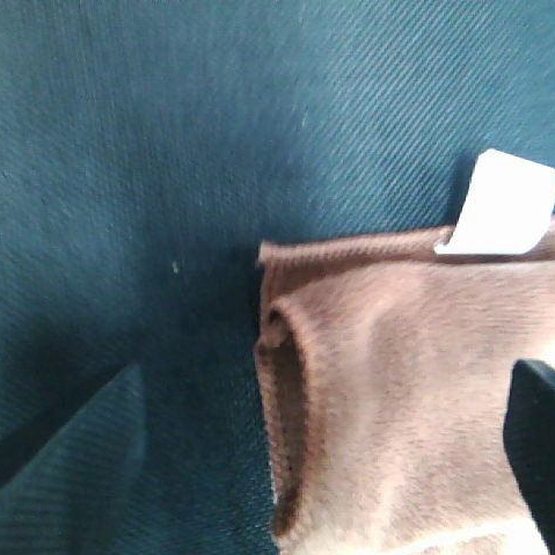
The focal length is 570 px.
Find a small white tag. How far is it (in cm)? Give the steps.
Location: (511, 197)
Edges: (486, 253), (518, 158)
Apparent size = sqrt((518 - 486)^2 + (253 - 158)^2) = 100 px
Actual size: about 3.1 cm
Distance from the camera = focal length * actual size / apparent size = 570 * 3.1 / 100 = 17.7 cm
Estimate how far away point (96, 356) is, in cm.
14.3
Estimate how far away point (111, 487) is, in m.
0.103
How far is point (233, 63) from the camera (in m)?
0.154
